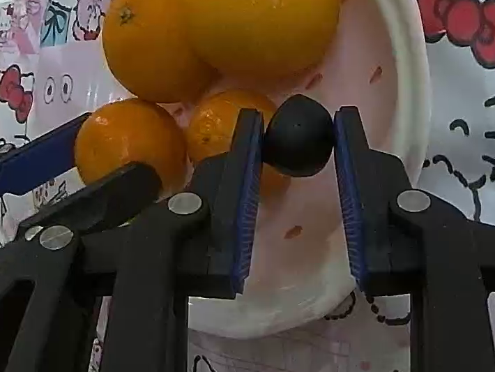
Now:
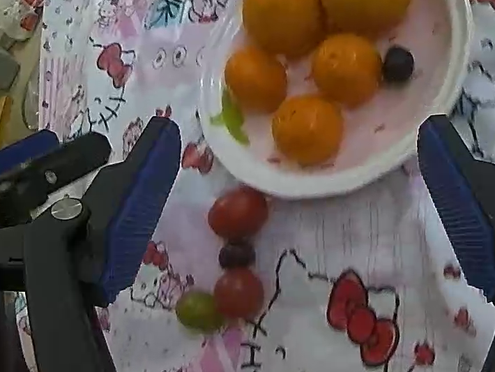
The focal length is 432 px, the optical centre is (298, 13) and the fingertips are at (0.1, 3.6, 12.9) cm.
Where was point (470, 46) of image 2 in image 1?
[428, 126]
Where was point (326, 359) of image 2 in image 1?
out of view
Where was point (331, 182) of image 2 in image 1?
[235, 316]
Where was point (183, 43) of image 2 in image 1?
[68, 71]
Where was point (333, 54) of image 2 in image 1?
[208, 121]
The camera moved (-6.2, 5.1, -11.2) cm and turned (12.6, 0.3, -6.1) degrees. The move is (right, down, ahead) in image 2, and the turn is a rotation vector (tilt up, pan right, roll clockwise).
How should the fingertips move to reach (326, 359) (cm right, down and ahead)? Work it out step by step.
Same point in image 1: out of view, so can't triangulate
Depth: about 17.7 cm
Right of the camera: about 1.5 cm
Down from the camera: about 18.7 cm
From the fingertips = (right, down, depth) - fingertips = (1.5, 18.7, 17.7) - (0.1, 3.6, 12.9) = (1.4, 15.1, 4.8) cm
Would closing now pinch that exact spot? no
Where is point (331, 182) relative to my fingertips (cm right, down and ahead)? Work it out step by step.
Same point in image 1: (235, 316)
Lens distortion: too large to triangulate
Depth: about 22.1 cm
Right of the camera: about 1.8 cm
Down from the camera: about 9.2 cm
From the fingertips = (right, down, depth) - fingertips = (1.8, 9.2, 22.1) - (0.1, 3.6, 12.9) = (1.7, 5.6, 9.2) cm
Would closing now pinch that exact spot? no
